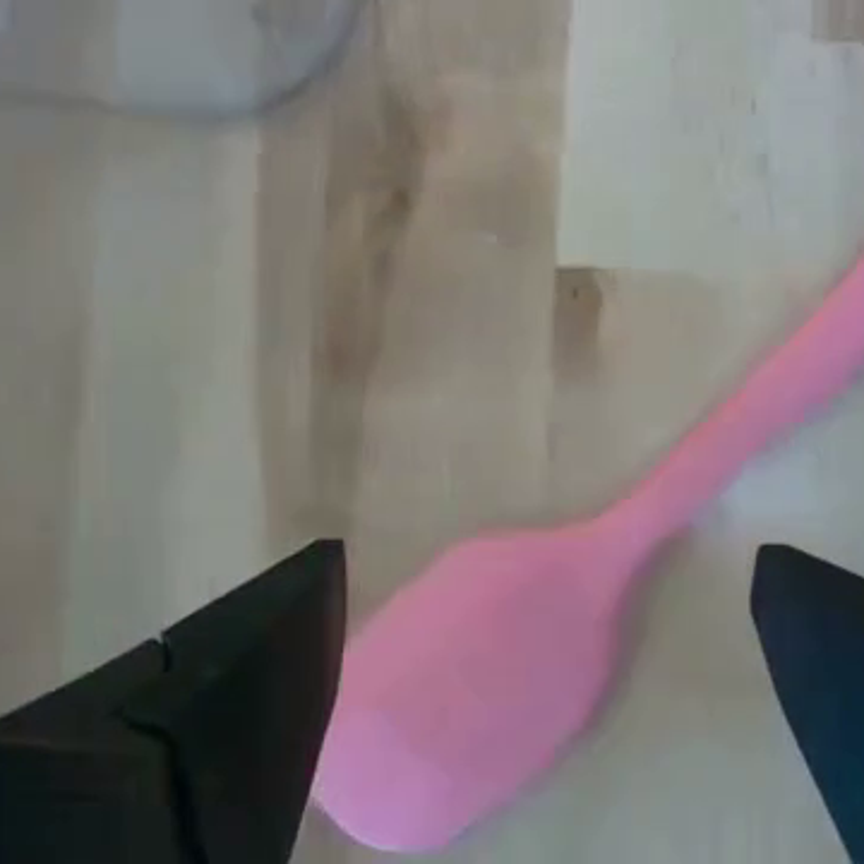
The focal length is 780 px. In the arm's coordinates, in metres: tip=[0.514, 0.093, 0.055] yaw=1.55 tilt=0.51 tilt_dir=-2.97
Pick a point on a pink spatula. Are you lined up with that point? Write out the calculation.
Pink spatula: at (670, 483)
Spot straight below the gripper: (559, 571)
Gap right in the image: about 0.020 m
Gap up in the image: about 0.015 m
Image right, in the arm's axes = (cos(yaw), sin(yaw)) = (cos(1.55), sin(1.55)) = (0.021, 1.000)
Image up, in the arm's axes = (-sin(yaw), cos(yaw)) = (-1.000, 0.021)
Move = gap right * image right + gap up * image up = 0.020 * (0.021, 1.000) + 0.015 * (-1.000, 0.021) = (-0.015, 0.020) m
Target = tip + move = (0.514, 0.093) + (-0.015, 0.020) = (0.499, 0.113) m
Length of the move = sqrt((-0.015)^2 + 0.020^2) = 0.025 m
Lined up (within 0.02 m)? 0.025 >= 0.02, so no
